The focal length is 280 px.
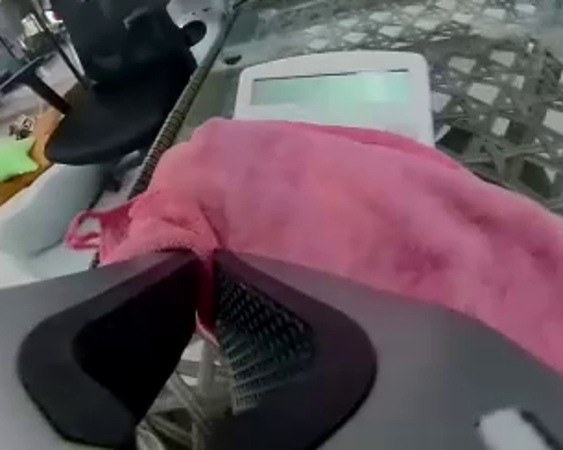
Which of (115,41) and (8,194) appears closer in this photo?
(115,41)

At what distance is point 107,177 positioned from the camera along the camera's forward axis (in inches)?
45.57

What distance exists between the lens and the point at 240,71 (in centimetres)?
27.6

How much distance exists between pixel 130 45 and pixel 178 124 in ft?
2.84

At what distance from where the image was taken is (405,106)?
5.91 inches

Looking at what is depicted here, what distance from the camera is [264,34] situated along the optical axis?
1.030 ft

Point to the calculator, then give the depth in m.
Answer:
[335,93], 0.161 m

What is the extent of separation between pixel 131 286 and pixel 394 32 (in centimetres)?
32.8

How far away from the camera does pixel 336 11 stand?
0.991 feet

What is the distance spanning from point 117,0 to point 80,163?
0.61 metres

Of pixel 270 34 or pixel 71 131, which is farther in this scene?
pixel 71 131

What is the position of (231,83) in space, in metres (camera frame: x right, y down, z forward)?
(-0.049, -0.148, 0.266)

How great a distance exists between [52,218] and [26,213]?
116 millimetres

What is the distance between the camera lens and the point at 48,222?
3.187 ft

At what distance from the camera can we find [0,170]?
0.86 m

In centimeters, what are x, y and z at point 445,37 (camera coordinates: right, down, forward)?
(17.7, -16.6, 22.8)

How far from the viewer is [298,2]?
34.0 cm

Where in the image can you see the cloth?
(408, 207)

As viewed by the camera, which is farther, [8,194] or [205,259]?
[8,194]
